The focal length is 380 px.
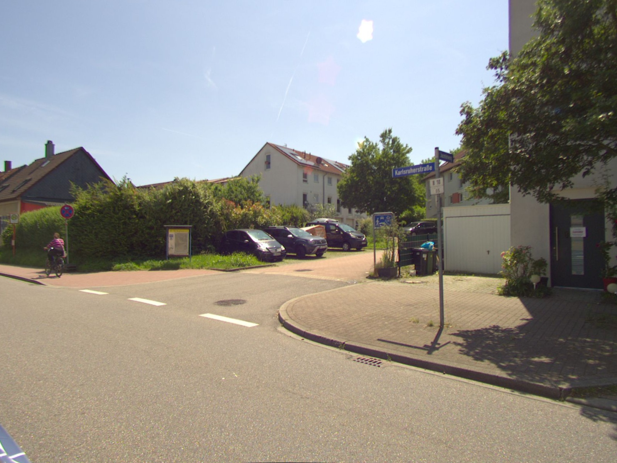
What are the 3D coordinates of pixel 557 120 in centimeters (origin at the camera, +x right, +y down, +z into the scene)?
(413, -179, 658)

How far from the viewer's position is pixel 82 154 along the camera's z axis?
33.6m

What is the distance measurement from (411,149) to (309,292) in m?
38.6

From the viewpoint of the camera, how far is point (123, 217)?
17405 millimetres

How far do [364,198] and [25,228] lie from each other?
32.7 meters

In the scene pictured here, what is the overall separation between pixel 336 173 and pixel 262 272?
42808 millimetres

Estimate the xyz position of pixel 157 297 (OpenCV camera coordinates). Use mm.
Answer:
(-3841, 1627, 9619)

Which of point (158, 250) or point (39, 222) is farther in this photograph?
point (39, 222)

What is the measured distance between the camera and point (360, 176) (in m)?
42.6

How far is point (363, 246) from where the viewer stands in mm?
24742

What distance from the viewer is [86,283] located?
13264mm

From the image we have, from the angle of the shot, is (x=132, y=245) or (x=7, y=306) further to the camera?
(x=132, y=245)

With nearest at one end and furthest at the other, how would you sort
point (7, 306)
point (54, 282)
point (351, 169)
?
point (7, 306) → point (54, 282) → point (351, 169)

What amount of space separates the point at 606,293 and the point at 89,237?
730 inches

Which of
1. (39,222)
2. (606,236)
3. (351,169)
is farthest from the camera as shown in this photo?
(351,169)

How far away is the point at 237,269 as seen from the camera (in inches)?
615

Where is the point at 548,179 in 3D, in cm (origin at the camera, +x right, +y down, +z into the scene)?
(359, -76, 594)

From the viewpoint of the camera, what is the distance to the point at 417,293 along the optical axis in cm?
941

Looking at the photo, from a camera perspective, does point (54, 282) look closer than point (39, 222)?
Yes

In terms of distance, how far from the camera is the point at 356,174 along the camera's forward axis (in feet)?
142

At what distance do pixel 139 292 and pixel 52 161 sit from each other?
105 ft

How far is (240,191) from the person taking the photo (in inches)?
1136

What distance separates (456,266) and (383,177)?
98.3 ft
